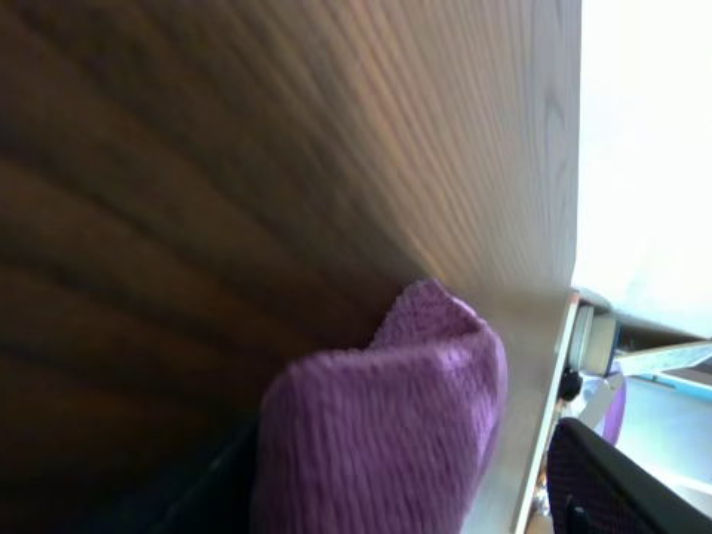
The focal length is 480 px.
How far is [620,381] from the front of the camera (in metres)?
1.244

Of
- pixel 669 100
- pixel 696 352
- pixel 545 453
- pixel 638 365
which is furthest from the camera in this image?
pixel 638 365

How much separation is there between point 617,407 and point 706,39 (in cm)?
136.5

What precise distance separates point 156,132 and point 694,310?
127.8 cm

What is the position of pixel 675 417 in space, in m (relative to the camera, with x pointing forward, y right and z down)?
(2.352, 1.670, 0.789)

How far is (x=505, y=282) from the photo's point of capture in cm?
31.0

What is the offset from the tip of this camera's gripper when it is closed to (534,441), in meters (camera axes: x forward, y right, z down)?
(0.895, 0.372, 0.337)

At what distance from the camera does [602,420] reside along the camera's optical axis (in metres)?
1.265

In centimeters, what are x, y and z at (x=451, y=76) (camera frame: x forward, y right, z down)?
(15.5, 3.1, -6.2)

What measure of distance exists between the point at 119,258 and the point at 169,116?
2.1 centimetres

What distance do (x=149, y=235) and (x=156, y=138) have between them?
0.044 feet

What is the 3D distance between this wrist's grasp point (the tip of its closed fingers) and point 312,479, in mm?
23

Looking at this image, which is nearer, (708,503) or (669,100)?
(669,100)

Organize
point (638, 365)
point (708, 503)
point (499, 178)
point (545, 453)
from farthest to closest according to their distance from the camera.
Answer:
point (708, 503) → point (638, 365) → point (545, 453) → point (499, 178)

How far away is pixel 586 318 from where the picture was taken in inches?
48.23

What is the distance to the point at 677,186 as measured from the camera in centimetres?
59.5

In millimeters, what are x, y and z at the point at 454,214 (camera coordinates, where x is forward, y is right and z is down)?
(188, 39, -21)

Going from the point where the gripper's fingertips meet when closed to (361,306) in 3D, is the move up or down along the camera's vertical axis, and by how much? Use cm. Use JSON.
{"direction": "up", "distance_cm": 2.3}

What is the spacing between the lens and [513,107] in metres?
0.235

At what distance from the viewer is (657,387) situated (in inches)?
93.65

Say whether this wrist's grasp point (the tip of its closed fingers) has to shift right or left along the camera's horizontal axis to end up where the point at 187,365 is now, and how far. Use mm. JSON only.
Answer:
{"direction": "left", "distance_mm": 36}

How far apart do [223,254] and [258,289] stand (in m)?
0.013

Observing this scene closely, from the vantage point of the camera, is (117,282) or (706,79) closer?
(117,282)

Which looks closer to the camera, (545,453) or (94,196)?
(94,196)

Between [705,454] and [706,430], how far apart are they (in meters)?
0.124

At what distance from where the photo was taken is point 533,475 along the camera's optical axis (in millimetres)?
1076

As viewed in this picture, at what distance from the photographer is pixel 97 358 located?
6.8 centimetres
